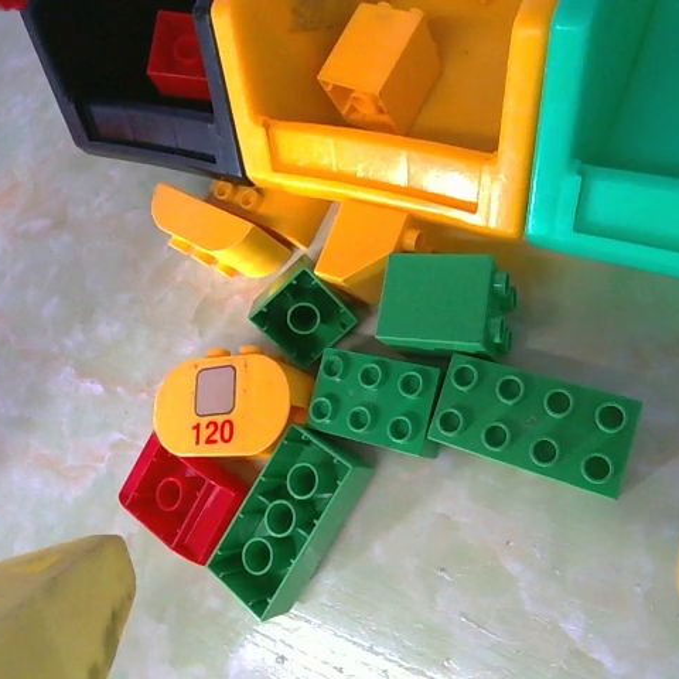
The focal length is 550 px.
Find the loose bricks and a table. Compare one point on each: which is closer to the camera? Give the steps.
Loose bricks: pixel (376, 403), depth ≈ 19.9 cm
Table: pixel (48, 283), depth ≈ 31.3 cm
Comparison: 19.9 < 31.3
Answer: loose bricks
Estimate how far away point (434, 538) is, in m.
0.200
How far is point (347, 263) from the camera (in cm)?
20.6
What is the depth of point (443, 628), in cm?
19.1
